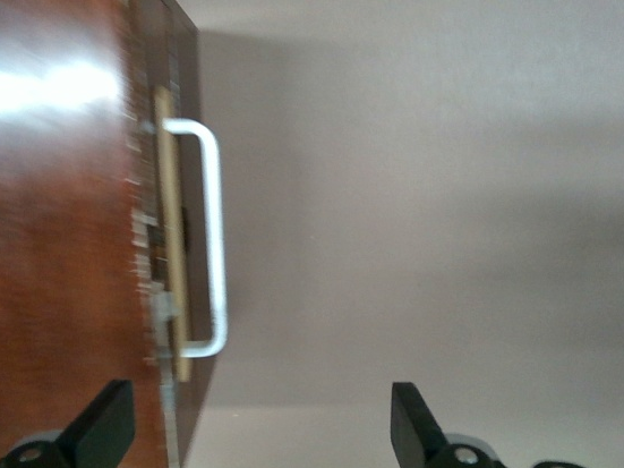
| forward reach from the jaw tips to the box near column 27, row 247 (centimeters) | 8.5 |
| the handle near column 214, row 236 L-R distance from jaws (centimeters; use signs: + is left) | 4.1 |
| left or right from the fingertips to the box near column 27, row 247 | left |
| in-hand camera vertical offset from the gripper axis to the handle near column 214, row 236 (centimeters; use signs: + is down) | -5.3 |
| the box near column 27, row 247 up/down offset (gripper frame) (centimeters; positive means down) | -5.1 |
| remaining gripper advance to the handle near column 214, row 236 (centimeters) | 14.0 |
